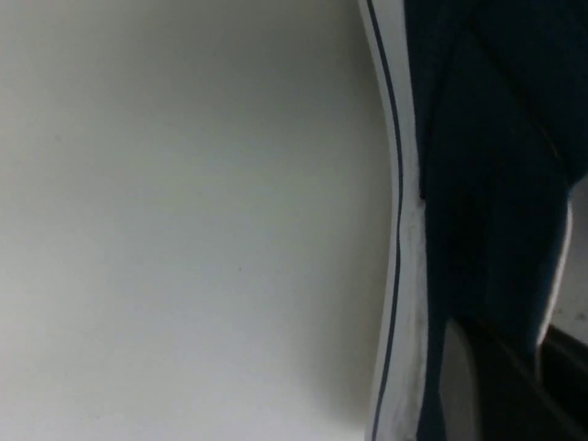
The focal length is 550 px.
1. How far away from the viewer does the surface at (446, 116) sit? In cm, please. No need to be exact. Tell me briefly.
Close to 14 centimetres.
2. Is the surface at (533, 362) nearer than 20 centimetres to the camera or not? Answer yes or no.
Yes
3. Estimate the camera's range to the surface at (475, 348). In cm, please. No need to be exact. Tell me briefly.
Looks like 10 centimetres.
4. Report the depth value at the surface at (497, 376). In cm, please. No need to be exact. Tell me briefly.
I'd estimate 9 centimetres.
